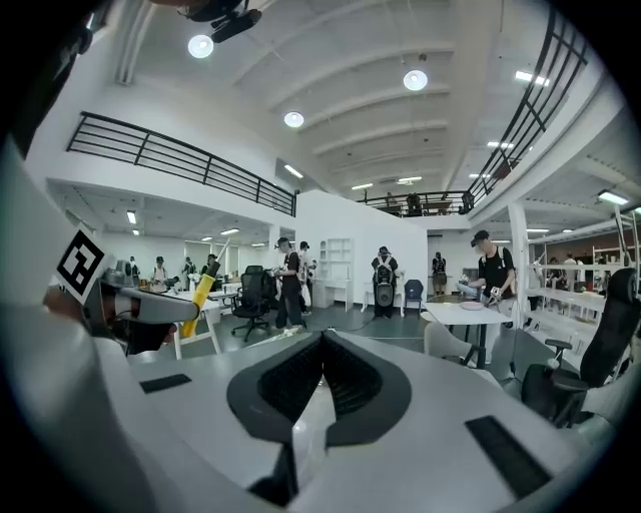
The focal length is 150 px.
**Estimate the camera's range to point (235, 263). [centimeters] Leave out the unit.**
717

**Roughly how far is point (366, 161) from point (448, 225) in the actual scene? [centimeters] Leave out the unit.**
433

**Roughly how far is point (412, 200) from point (338, 142) in the actual scene? [centimeters] Leave out the unit.**
367

**What is the depth value of point (402, 153)? [centimeters] Leave out the unit.**
524

**Give me the depth of point (412, 200). [centimeters] Leave out the unit.**
484

**From the camera's point of view, is point (366, 161) or point (458, 308) farther away?**
point (366, 161)

